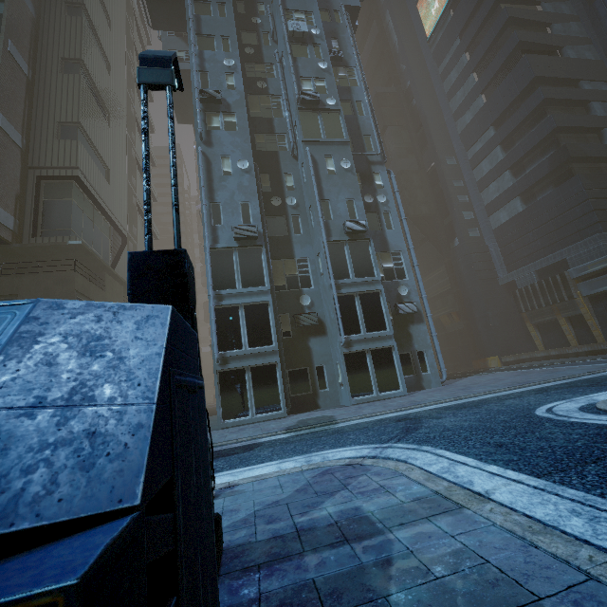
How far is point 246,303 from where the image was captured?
14.9 meters

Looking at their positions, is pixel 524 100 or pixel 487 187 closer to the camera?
pixel 524 100

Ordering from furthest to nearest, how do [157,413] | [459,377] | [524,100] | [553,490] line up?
1. [524,100]
2. [459,377]
3. [553,490]
4. [157,413]

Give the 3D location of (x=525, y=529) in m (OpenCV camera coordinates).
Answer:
(1.85, 1.88, 2.53)

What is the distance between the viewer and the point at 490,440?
5309mm

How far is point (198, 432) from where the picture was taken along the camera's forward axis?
207 cm

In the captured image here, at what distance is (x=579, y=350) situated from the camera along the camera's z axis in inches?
934

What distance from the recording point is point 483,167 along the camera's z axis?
103 feet

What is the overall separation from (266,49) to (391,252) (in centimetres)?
1712

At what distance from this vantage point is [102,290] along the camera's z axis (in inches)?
906

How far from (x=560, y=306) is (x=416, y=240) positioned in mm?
15182

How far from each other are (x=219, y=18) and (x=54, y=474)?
26957 mm

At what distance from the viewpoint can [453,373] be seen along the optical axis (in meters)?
30.7

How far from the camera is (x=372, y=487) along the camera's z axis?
4047 mm

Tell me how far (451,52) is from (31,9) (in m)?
39.1

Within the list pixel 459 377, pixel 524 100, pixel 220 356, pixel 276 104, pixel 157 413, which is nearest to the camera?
pixel 157 413

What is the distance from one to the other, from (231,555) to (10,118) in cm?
2792

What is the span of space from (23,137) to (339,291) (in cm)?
2339

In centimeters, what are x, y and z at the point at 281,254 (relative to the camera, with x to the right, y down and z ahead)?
(-128, -281, 1745)

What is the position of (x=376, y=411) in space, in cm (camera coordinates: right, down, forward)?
(265, 393, 1109)

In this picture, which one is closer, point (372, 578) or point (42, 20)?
point (372, 578)

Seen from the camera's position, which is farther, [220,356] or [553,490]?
[220,356]

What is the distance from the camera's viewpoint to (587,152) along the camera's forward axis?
937 inches
